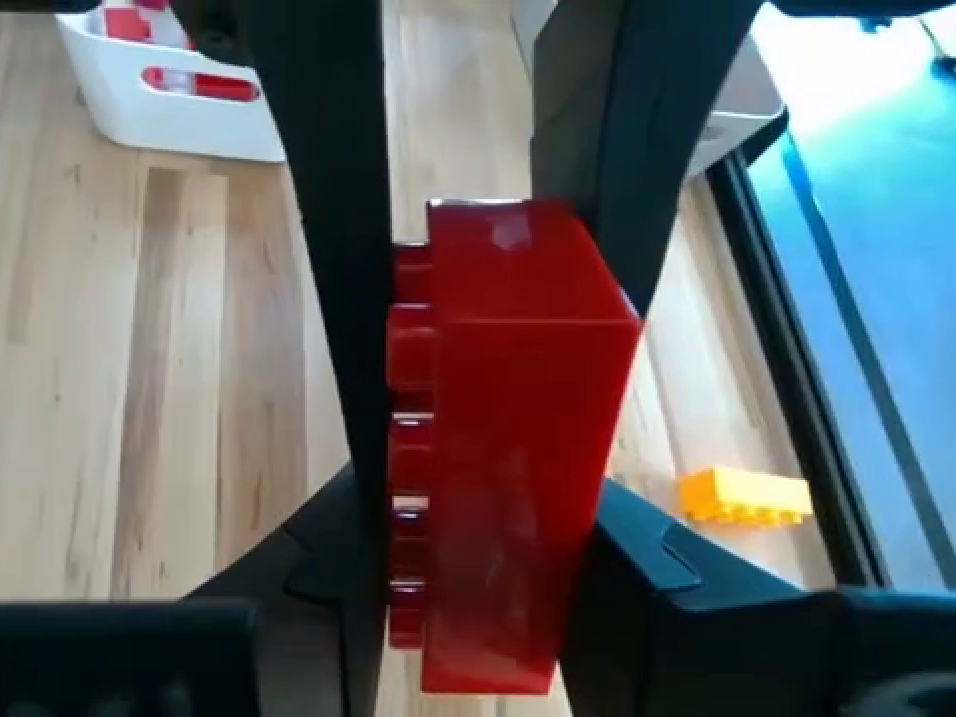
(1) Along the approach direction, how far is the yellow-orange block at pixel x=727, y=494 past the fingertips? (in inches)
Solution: 8.3 in
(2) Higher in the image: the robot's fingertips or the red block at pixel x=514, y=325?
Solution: the red block at pixel x=514, y=325
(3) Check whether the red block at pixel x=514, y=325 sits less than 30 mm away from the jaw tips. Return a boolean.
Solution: false
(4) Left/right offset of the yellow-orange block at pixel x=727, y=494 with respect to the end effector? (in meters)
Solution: right: 0.170 m
